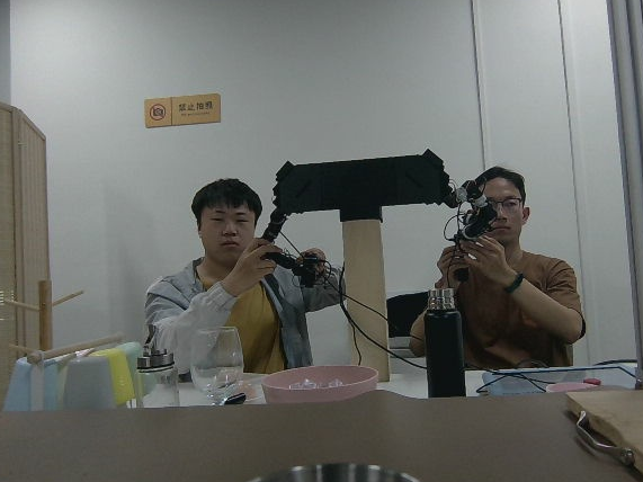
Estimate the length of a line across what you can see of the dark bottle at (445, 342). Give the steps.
Real span ≈ 6.6 cm
Opposite edges: (426, 344), (462, 341)
Apparent span = √((462 − 426)² + (344 − 341)²) = 36 px
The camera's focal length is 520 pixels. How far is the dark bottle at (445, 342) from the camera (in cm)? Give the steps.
Depth = focal length × real span ÷ apparent span = 520 × 6.6 ÷ 36 = 95.3 cm
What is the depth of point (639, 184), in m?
0.62
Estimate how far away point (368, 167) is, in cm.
128.3
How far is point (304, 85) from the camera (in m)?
2.66
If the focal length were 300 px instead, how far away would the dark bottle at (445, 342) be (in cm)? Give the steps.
Depth = focal length × real span ÷ apparent span = 300 × 6.6 ÷ 36 = 55.0 cm
